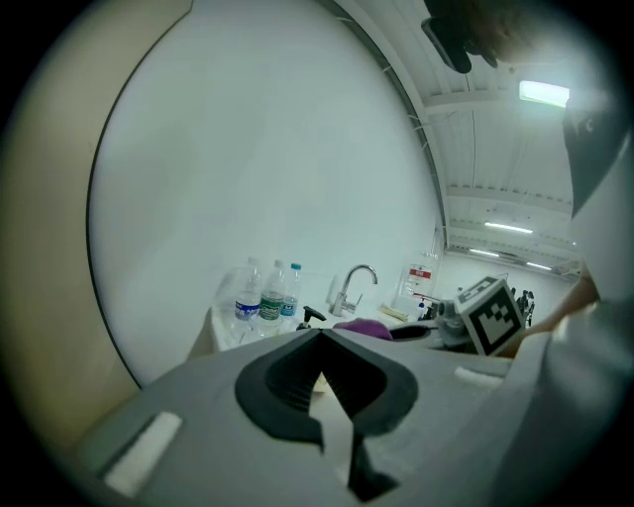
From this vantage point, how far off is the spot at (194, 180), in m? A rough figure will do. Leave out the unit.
0.29

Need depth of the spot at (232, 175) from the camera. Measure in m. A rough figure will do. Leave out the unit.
0.35

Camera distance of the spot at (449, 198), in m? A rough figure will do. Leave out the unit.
2.13

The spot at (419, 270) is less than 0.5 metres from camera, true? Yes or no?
no

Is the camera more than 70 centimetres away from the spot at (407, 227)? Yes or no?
yes

